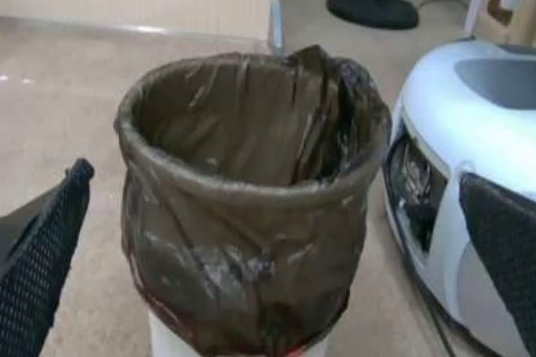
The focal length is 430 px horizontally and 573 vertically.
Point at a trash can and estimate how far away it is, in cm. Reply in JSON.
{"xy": [247, 239], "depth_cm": 33.0}
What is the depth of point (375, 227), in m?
0.776
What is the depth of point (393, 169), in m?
0.734
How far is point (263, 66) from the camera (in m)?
0.516
